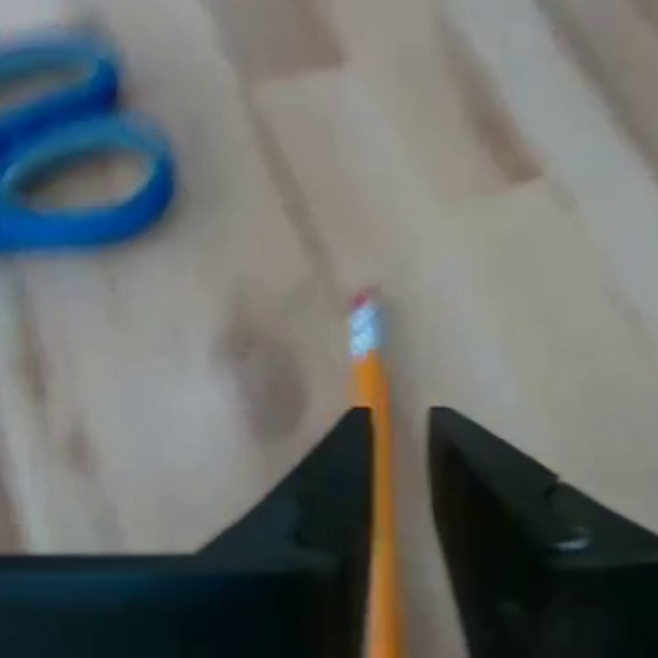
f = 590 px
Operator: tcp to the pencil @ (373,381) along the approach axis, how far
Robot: 0.048 m
